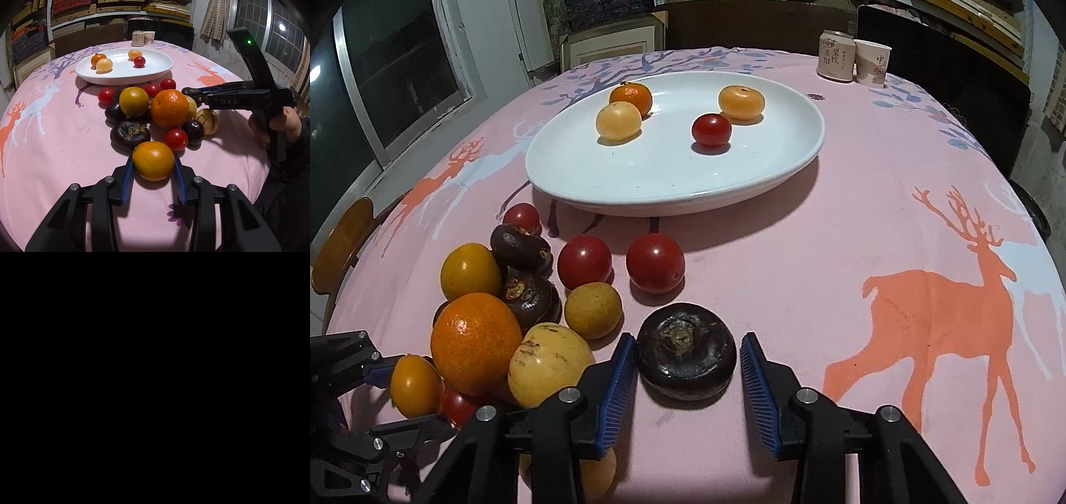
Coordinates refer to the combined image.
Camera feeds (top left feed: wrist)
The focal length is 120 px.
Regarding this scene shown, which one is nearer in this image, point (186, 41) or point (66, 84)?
point (66, 84)

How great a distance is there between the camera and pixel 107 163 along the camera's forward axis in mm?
123

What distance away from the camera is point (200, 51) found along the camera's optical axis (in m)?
1.453

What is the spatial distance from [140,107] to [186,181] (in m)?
0.094

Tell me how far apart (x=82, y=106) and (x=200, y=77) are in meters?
0.310

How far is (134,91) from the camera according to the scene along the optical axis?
0.440 ft

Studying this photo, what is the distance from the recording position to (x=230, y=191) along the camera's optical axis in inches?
2.25

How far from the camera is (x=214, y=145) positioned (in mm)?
152

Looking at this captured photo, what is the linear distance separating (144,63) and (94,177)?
29.1 centimetres

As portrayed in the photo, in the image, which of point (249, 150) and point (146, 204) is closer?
point (146, 204)

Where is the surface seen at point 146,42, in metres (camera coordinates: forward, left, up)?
(0.545, 0.039, 0.475)

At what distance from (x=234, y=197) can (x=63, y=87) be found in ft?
1.163

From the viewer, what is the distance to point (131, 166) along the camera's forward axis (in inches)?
3.82

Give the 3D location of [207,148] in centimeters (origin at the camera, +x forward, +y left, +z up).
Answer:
(14.9, -7.3, -2.8)

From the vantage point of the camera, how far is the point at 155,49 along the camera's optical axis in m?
0.494

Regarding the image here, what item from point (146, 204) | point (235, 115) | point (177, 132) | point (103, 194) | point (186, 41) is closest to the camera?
point (103, 194)

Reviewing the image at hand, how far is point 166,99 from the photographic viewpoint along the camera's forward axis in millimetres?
125
